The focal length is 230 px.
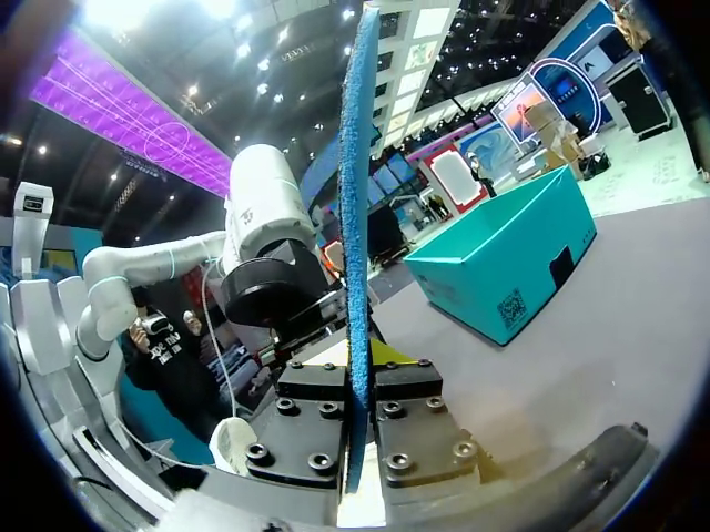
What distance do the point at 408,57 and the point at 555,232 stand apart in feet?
25.948

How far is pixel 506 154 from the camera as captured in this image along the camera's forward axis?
6.252 meters

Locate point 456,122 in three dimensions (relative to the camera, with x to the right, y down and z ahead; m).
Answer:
(3.737, -5.156, 7.541)

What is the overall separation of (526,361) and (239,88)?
664.7cm

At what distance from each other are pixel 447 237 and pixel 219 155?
7.097 meters

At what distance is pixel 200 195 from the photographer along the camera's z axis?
6.424 metres

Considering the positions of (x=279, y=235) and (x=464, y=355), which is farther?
(x=464, y=355)

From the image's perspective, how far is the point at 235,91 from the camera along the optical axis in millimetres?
4202

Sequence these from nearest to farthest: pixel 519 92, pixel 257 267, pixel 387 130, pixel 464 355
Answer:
pixel 257 267, pixel 464 355, pixel 519 92, pixel 387 130

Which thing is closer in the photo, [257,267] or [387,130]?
[257,267]

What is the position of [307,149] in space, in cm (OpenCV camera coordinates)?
(-182.6, -371.3, 750.6)

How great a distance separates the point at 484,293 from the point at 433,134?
30.431 ft

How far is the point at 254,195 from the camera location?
25.2 centimetres

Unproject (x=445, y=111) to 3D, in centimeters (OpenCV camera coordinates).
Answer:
(328.7, -555.4, 743.1)

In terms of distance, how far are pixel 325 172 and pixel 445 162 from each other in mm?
4153

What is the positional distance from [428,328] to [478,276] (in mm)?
256

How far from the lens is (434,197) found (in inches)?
298.12

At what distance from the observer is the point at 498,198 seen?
527mm

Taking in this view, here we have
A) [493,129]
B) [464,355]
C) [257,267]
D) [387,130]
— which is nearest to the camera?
[257,267]

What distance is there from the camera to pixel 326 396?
70 mm

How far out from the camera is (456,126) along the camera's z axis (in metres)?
7.572

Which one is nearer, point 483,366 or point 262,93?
point 483,366

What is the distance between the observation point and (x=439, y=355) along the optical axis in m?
0.358
